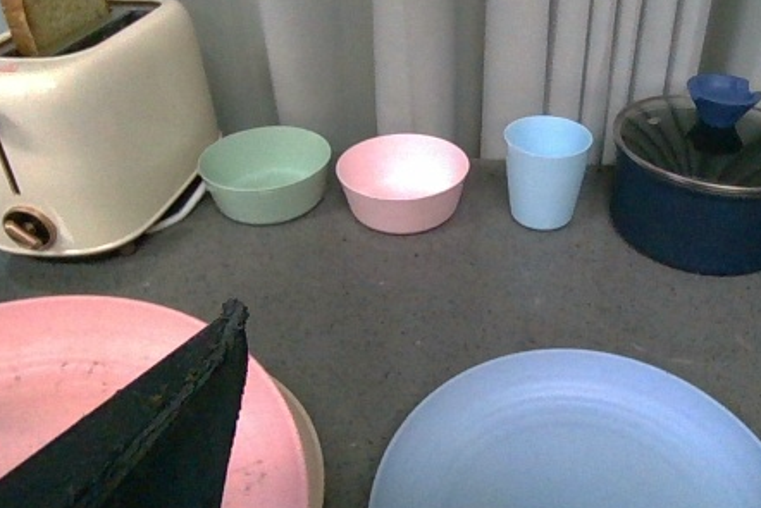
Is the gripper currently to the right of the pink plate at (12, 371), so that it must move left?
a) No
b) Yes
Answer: b
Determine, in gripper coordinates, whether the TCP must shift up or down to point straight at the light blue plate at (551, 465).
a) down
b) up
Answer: a
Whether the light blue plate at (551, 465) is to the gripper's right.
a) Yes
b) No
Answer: a
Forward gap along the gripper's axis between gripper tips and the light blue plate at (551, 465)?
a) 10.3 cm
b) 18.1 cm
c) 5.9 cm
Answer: b
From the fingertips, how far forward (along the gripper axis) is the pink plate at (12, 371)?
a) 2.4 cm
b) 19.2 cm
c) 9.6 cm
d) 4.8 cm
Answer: b
